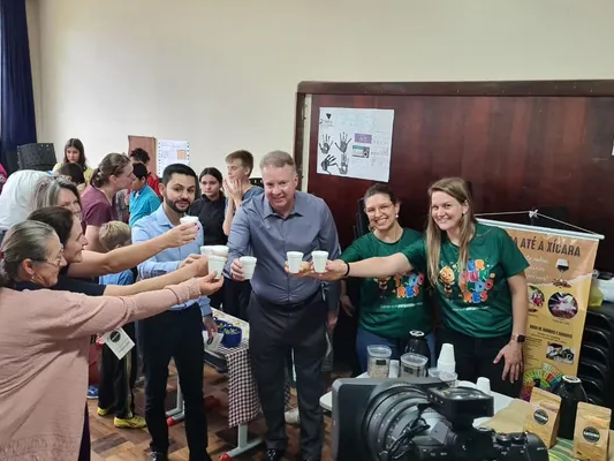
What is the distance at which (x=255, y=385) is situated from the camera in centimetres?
287

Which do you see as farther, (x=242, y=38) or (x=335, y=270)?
(x=242, y=38)

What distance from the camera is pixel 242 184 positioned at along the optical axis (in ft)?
12.1

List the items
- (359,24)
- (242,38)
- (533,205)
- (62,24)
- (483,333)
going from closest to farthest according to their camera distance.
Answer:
(483,333) → (533,205) → (359,24) → (242,38) → (62,24)

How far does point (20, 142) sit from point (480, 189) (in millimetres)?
6644

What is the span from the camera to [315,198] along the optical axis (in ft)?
8.93

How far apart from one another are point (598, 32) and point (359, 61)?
1.53 meters

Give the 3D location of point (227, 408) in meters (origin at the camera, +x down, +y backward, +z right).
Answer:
(1.13, -3.49, -0.50)

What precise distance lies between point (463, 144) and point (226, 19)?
2593mm

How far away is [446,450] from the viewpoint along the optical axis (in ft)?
3.59

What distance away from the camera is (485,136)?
3.48 meters

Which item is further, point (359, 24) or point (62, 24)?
point (62, 24)

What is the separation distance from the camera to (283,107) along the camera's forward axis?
14.9 feet

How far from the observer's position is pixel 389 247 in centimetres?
281

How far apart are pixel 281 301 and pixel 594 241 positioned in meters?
1.50

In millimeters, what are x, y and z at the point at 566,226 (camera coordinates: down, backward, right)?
(-22, -3148, 1395)

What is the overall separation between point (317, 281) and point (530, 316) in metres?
1.09

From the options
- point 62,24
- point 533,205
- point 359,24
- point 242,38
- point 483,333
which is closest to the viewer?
point 483,333

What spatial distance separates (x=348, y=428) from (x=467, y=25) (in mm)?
2937

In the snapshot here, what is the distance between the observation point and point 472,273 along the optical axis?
247 centimetres

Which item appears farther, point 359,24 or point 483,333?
point 359,24

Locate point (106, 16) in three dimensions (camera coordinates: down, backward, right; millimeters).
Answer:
(-2517, -6367, -2358)

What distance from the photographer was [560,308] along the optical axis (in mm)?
2800
